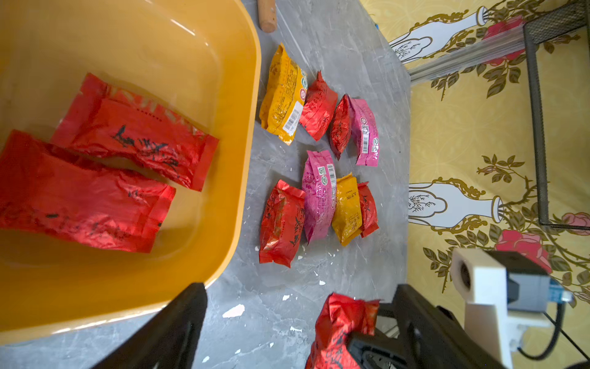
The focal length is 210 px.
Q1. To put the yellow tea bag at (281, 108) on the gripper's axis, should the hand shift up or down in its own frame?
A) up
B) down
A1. A

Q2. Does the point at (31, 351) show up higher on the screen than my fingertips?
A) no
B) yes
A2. A

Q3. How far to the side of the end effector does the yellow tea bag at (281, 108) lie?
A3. 0.018 m to the left

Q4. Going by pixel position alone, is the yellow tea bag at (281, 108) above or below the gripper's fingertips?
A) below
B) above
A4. B

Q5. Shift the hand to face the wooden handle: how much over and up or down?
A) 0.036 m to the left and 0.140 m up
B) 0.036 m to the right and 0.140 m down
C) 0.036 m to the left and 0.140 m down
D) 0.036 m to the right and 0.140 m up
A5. A

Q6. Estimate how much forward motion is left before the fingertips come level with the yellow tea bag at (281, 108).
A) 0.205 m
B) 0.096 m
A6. A

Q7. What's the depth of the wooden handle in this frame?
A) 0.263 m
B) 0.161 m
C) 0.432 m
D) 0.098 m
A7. A

